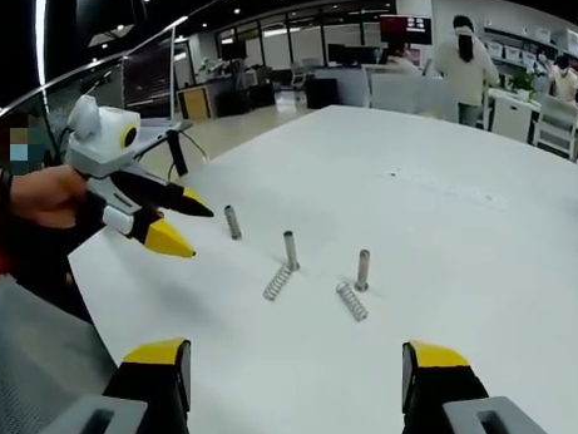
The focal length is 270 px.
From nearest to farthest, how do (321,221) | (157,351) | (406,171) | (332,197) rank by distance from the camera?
1. (157,351)
2. (321,221)
3. (332,197)
4. (406,171)

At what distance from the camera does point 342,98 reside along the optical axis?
428.0 centimetres

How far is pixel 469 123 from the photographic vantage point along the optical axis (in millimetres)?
2037

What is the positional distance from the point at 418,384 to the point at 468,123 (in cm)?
279.1

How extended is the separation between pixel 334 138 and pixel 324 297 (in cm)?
57.7

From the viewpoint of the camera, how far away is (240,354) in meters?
0.252

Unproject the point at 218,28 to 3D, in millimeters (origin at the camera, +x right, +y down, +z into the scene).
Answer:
(-1652, -4484, 4966)

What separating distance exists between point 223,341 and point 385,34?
3563mm

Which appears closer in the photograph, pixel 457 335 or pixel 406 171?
pixel 457 335

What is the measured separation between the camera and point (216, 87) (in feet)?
15.161

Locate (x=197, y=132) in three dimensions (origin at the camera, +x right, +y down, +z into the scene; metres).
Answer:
(-1.571, -1.470, 4.231)

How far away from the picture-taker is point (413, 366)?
68mm

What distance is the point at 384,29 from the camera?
99.76 inches

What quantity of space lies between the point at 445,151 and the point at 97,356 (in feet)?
2.874

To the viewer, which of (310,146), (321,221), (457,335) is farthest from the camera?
(310,146)

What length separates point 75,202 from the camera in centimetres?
21.6

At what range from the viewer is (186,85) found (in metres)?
4.852

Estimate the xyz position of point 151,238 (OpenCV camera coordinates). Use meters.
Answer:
(-0.130, 0.019, 0.226)

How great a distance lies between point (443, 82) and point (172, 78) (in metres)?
1.223

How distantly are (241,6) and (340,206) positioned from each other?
6.504 m

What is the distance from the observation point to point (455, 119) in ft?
3.477

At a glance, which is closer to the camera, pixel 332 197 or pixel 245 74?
pixel 332 197

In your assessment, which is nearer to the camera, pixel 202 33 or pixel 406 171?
pixel 406 171
